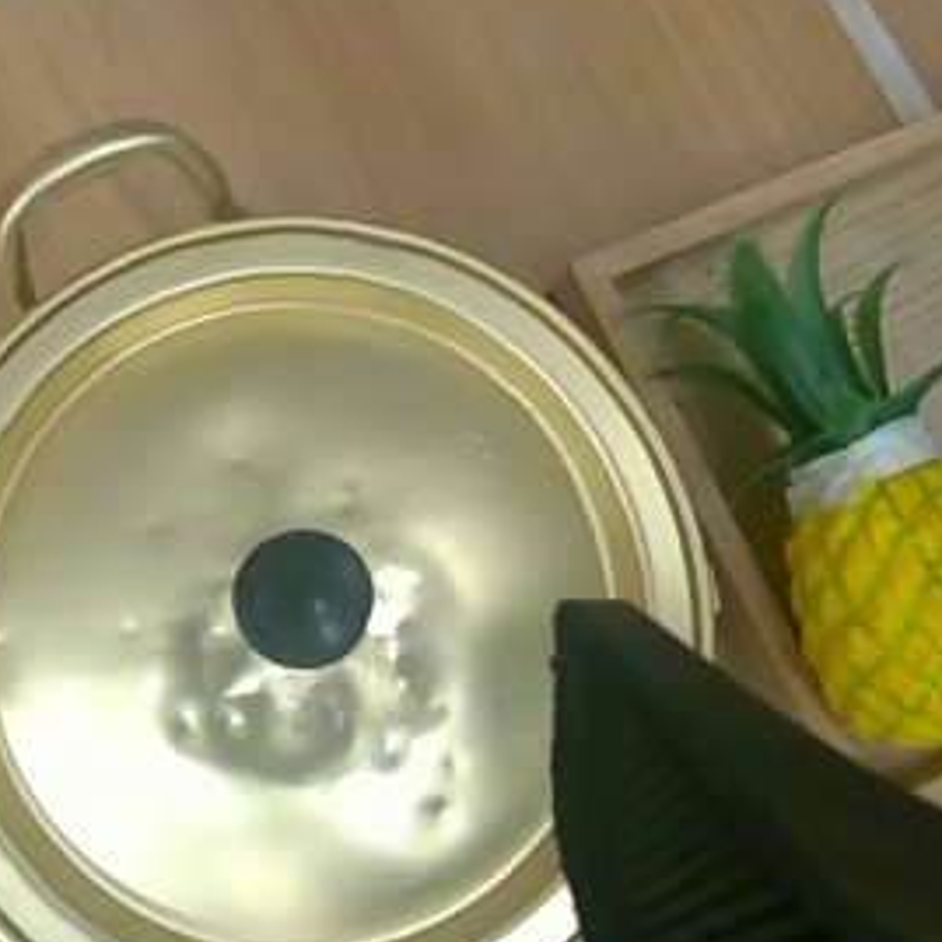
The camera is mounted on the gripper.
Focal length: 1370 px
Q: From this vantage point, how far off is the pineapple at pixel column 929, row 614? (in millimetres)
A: 299 mm
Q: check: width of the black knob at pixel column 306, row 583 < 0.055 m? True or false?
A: true
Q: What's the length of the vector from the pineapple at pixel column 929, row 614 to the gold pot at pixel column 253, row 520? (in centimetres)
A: 15.1 cm
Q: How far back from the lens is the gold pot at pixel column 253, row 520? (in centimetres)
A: 28.7 cm
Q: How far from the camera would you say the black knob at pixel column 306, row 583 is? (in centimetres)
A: 25.7 cm
